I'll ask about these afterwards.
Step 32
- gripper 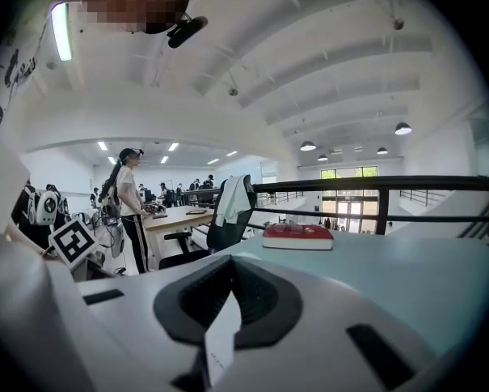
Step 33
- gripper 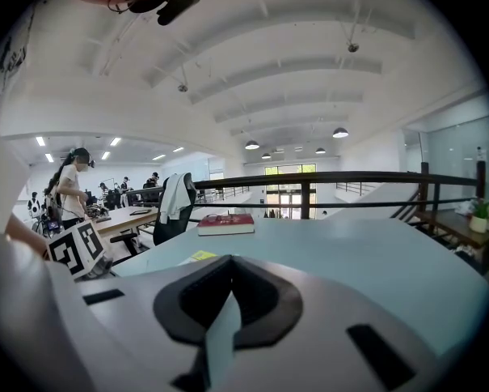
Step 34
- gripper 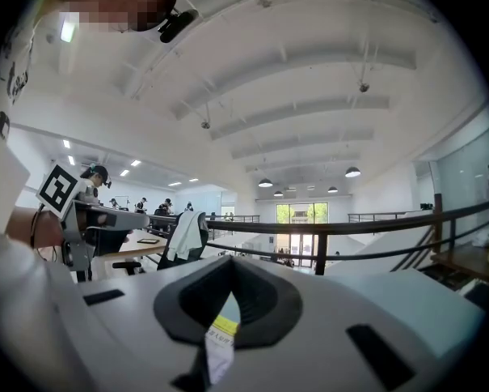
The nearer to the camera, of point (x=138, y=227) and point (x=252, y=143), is point (x=138, y=227).
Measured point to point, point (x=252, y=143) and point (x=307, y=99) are 2.3 m apart.
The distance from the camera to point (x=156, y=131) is 2.3 m.
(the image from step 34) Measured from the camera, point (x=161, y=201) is 5.2 m away.
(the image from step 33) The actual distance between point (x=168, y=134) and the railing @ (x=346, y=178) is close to 3.6 m.
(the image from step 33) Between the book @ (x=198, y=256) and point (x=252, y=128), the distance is 5.4 m.
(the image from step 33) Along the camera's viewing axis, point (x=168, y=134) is 2.7 m out.
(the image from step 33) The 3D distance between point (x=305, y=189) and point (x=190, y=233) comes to 0.8 m.
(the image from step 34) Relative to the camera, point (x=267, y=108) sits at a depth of 2.8 m.
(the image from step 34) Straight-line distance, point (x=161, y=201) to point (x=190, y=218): 5.5 m.
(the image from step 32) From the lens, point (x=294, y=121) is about 4.1 m away.
